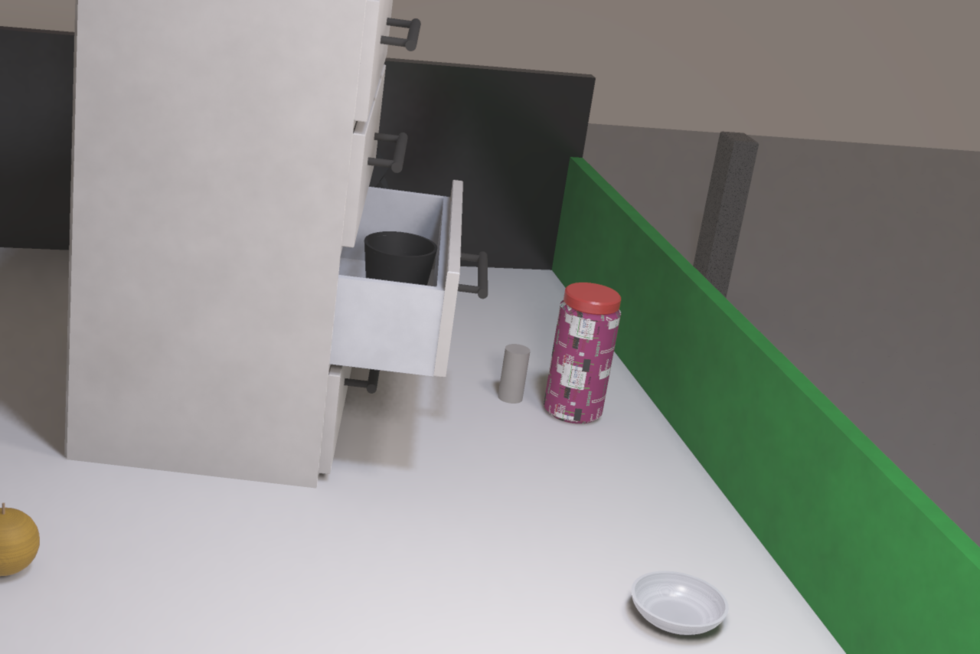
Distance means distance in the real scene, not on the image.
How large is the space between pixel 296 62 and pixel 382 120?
2.331 feet

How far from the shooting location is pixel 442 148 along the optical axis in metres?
2.011

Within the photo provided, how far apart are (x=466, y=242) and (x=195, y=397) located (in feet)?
2.492

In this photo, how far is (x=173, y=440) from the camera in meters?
1.409

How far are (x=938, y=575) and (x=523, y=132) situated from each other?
3.457 ft

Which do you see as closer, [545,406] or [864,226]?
[545,406]

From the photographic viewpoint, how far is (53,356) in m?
1.628

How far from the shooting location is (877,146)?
6.610 m

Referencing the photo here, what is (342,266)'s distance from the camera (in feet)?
5.382

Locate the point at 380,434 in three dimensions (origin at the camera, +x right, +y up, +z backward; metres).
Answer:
(-0.120, -0.119, -1.559)

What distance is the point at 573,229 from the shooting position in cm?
204.3

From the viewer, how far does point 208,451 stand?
1414mm

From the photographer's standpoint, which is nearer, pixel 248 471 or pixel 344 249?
pixel 248 471

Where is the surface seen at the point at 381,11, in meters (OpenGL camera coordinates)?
(-0.102, 0.296, -1.325)

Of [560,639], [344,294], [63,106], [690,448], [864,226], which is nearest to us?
[560,639]

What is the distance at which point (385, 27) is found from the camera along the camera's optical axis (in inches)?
57.38

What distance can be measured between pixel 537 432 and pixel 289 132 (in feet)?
1.646
